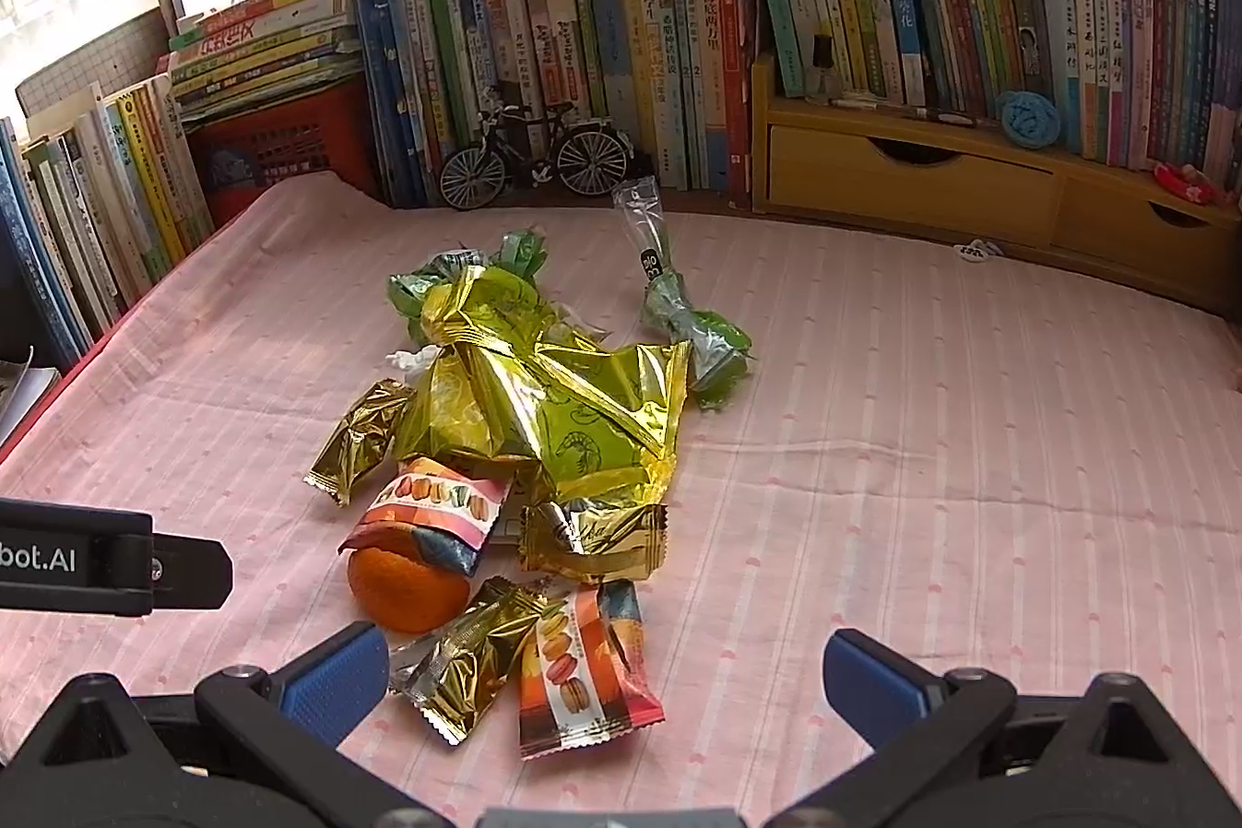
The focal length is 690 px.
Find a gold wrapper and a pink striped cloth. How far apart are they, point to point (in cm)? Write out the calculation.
Gold wrapper: at (355, 448), depth ≈ 34.8 cm
Pink striped cloth: at (1016, 469), depth ≈ 33.2 cm
Gap across the image ≈ 35.8 cm
Depth gap = 34.8 - 33.2 = 1.6 cm
Total distance = √(gap across the image² + depth gap²) = √(35.8² + 1.6²) = 35.8 cm
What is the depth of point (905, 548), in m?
0.310
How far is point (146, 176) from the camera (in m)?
0.545
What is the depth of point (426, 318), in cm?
35.0
